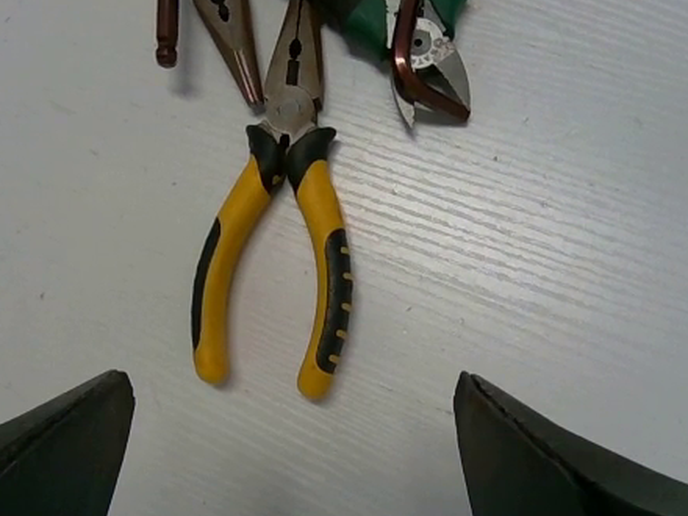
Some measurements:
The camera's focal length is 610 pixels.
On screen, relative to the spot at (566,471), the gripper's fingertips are higher.
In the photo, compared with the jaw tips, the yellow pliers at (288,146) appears higher.
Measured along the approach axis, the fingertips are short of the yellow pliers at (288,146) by 11.2 cm.
